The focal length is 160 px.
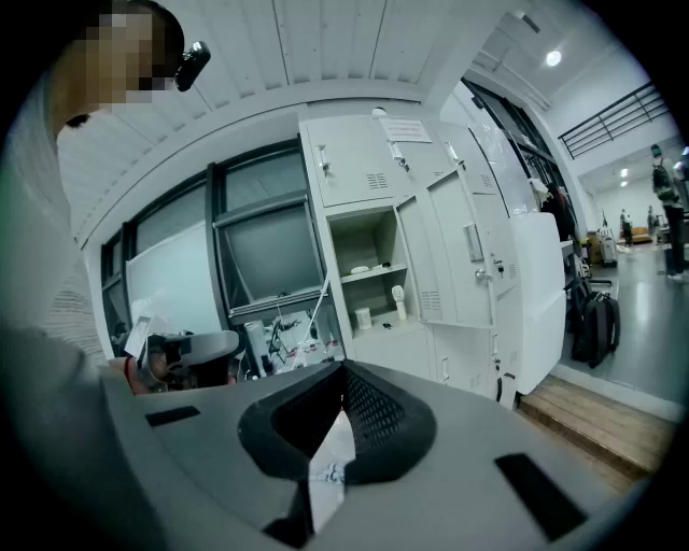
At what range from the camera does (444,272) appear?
43.0cm

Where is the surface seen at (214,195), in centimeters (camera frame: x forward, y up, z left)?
(121.2, 80.0, 124.8)

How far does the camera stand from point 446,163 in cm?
55.8

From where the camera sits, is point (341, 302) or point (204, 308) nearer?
point (341, 302)

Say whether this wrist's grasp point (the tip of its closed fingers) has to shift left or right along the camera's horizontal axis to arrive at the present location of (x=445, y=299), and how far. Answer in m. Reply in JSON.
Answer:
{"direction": "right", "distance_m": 0.307}

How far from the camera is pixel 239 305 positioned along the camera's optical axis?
1273 mm

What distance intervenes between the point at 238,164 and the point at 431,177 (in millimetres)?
1856

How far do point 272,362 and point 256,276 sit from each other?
826mm

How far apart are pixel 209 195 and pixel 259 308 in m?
1.176

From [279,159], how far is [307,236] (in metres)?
0.915

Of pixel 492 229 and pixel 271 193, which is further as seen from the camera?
pixel 271 193

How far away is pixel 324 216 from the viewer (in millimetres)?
519

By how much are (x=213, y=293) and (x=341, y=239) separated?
1.125m

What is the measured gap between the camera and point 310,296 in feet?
3.732

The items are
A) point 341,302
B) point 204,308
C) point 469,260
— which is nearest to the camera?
point 469,260

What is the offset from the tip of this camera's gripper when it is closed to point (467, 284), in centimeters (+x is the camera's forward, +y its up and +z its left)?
(27.0, 3.7, -33.7)

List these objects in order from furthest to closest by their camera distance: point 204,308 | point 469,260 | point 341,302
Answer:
point 204,308 → point 341,302 → point 469,260

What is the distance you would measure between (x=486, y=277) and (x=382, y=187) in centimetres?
44.1

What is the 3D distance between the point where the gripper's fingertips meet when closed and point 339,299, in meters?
0.407

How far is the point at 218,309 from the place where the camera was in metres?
1.111

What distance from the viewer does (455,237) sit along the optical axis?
0.385 metres

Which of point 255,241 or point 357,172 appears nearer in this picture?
point 357,172

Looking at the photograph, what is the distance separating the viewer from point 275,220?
131.3 cm

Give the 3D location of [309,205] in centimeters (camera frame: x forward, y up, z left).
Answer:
(131.4, 63.5, 30.5)

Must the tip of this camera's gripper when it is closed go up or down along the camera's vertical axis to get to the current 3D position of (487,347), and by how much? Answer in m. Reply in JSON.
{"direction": "down", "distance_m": 0.248}

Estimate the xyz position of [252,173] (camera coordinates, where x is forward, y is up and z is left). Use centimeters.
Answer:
(134.8, 106.2, 93.5)

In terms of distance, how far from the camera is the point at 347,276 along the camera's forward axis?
572 millimetres
